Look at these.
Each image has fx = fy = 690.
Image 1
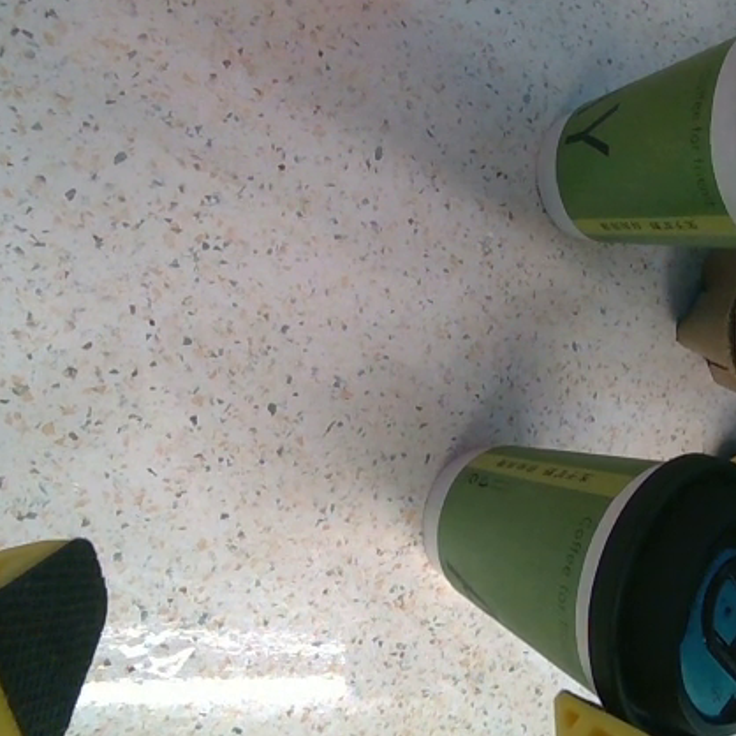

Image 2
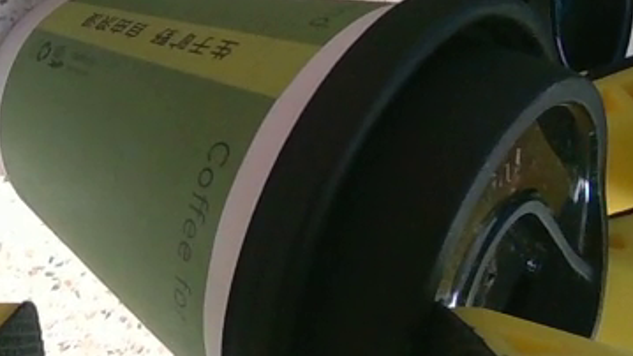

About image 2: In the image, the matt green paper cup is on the left.
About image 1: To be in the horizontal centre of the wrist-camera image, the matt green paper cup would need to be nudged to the left.
